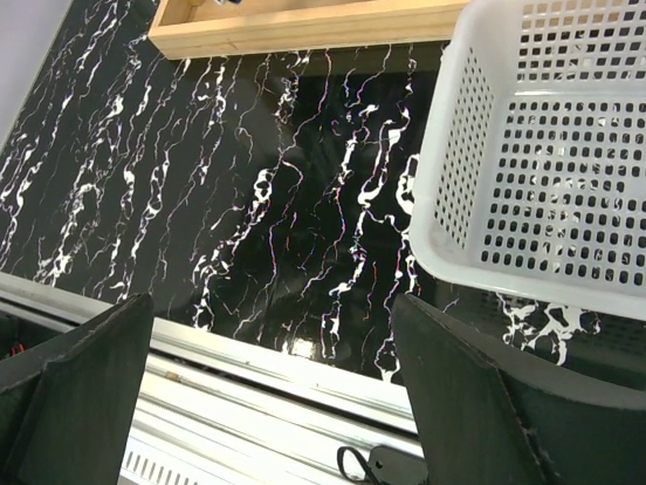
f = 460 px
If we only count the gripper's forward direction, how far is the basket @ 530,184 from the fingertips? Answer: 230 millimeters
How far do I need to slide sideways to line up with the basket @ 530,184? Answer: 239 millimeters to the right
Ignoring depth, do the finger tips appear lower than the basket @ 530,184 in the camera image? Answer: yes
